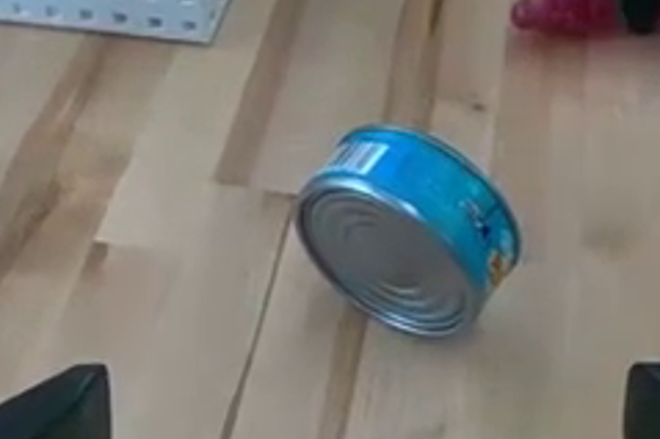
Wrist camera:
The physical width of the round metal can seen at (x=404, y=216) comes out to 8 centimeters.
